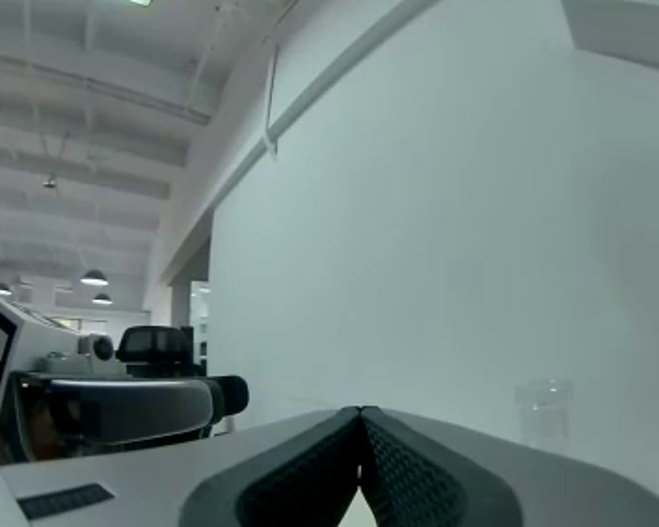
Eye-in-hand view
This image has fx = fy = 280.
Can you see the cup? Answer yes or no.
Yes
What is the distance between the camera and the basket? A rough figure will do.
No basket visible
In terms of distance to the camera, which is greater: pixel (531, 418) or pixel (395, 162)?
Pixel (395, 162)
